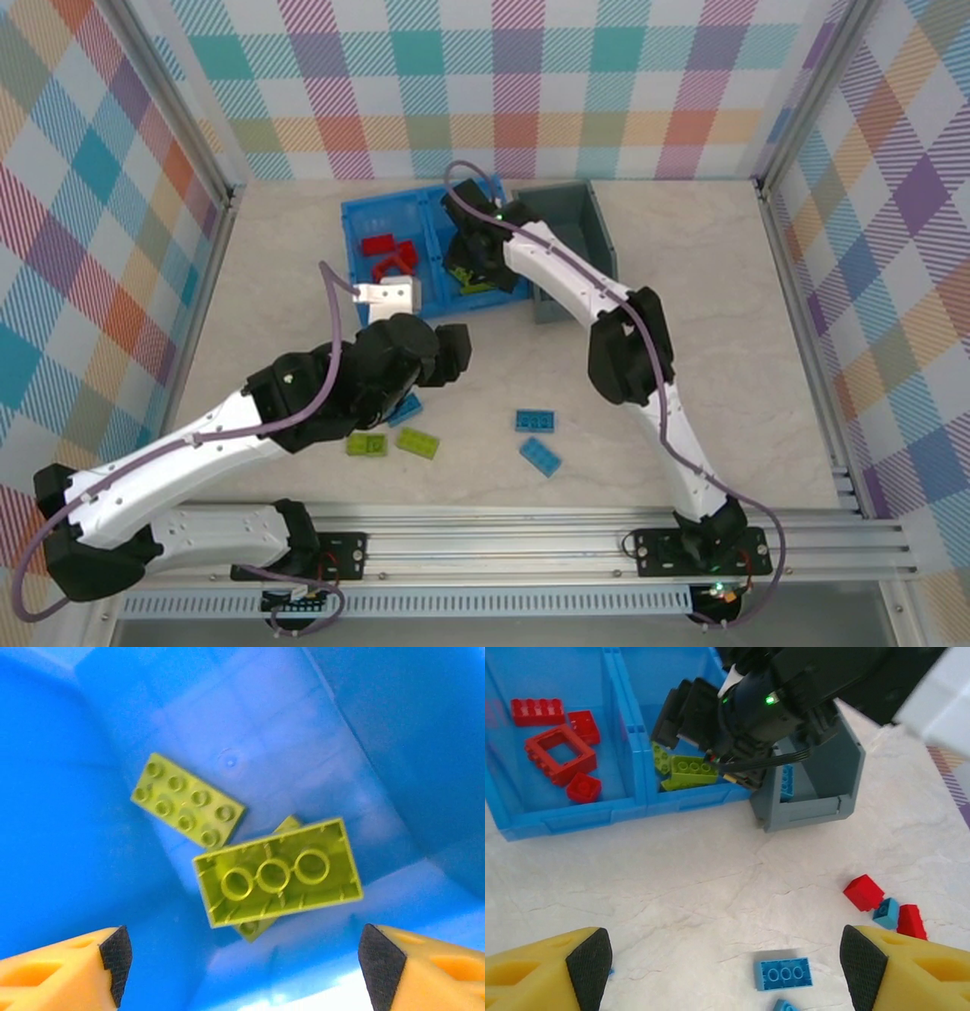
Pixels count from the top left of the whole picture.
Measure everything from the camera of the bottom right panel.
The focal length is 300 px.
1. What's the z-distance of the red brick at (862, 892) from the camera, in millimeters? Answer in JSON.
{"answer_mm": 418}
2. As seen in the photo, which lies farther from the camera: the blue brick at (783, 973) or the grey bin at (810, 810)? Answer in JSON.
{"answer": "grey bin"}
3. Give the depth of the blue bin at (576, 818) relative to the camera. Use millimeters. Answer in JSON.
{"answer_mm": 329}
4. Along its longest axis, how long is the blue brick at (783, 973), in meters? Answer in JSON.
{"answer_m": 0.068}
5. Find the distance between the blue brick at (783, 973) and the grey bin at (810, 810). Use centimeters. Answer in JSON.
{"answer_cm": 21.9}
